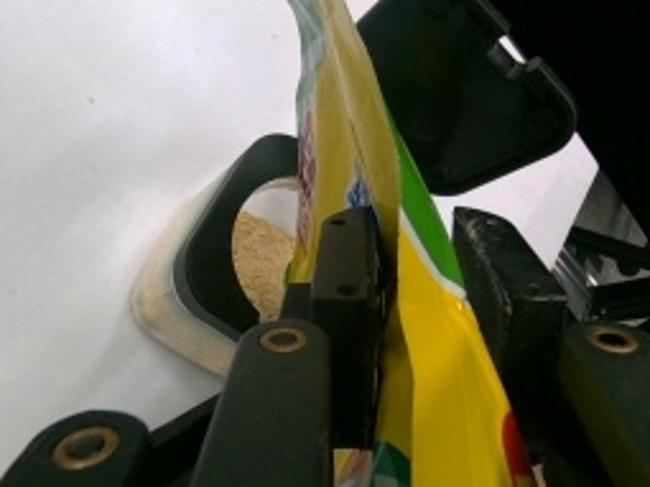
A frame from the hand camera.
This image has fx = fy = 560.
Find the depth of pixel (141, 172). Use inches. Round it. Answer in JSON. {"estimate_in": 10}
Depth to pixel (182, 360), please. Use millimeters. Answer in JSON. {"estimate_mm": 247}
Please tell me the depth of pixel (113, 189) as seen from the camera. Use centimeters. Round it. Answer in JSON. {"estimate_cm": 25}
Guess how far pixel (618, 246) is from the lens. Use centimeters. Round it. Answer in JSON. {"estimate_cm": 128}
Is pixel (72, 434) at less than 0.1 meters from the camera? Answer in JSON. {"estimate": true}
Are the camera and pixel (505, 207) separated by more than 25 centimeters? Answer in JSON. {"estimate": true}
